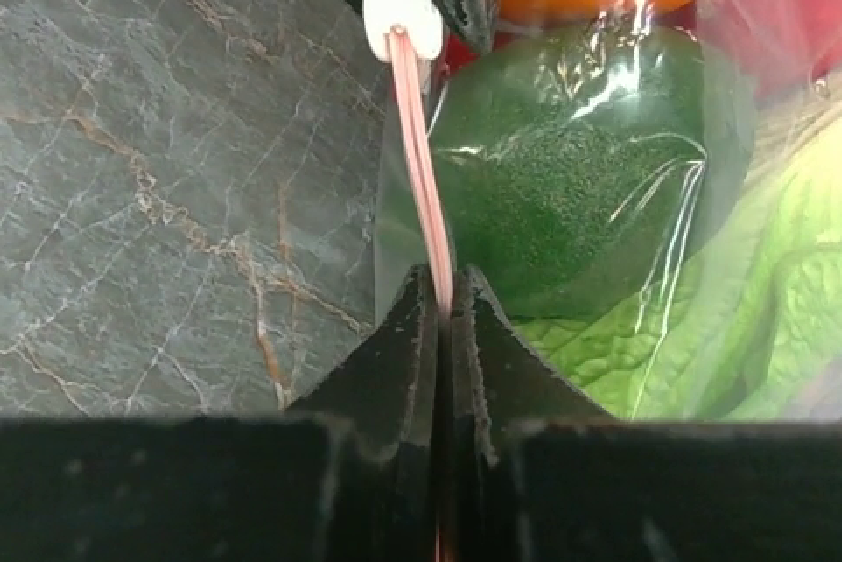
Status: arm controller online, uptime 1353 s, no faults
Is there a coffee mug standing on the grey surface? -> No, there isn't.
How far away from the fingertips is the white slider at x=398, y=14? Tell me briefly. -> 5.3 centimeters, roughly.
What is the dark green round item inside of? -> It is inside a clear plastic bag.
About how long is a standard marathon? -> About 42.2 kilometres
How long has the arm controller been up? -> 1353 s
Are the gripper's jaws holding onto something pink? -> Yes, the jaws are pinching a pink strip.
